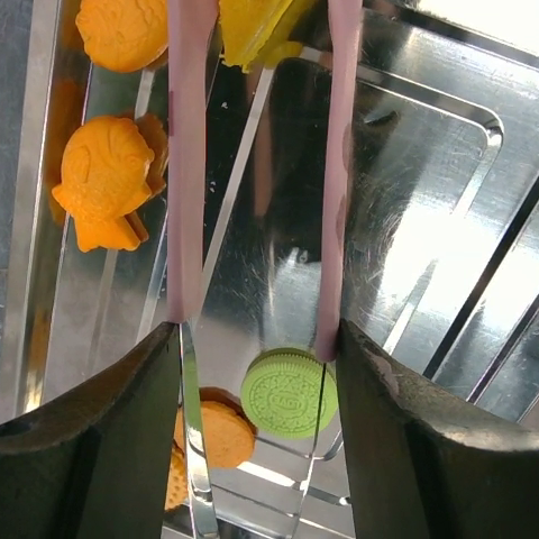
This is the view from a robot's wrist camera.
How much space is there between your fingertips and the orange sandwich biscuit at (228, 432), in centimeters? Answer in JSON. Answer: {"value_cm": 10.8}
